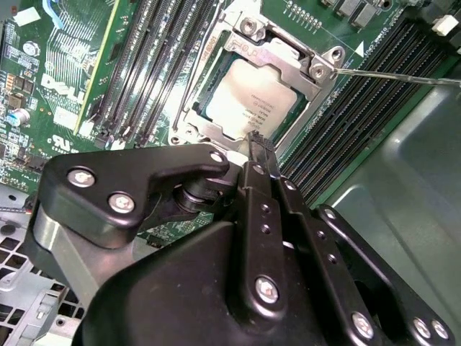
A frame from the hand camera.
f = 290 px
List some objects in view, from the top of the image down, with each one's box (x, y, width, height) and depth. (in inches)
1. black memory slot: [101, 0, 60, 123]; 5.7 in
2. black memory slot: [126, 0, 67, 141]; 6.9 in
3. black memory slot: [141, 0, 73, 145]; 5.9 in
4. green motherboard: [0, 0, 428, 246]; 6.5 in
5. metal CPU socket bracket: [169, 0, 177, 156]; 5.8 in
6. black memory slot: [112, 1, 69, 133]; 6.2 in
7. white connector: [432, 15, 27, 21]; 5.3 in
8. black memory slot: [282, 25, 127, 152]; 6.9 in
9. black memory slot: [290, 33, 134, 151]; 6.8 in
10. silver capacitor: [23, 41, 17, 16]; 6.1 in
11. black memory slot: [305, 61, 134, 144]; 7.9 in
12. silver capacitor: [5, 108, 25, 19]; 6.6 in

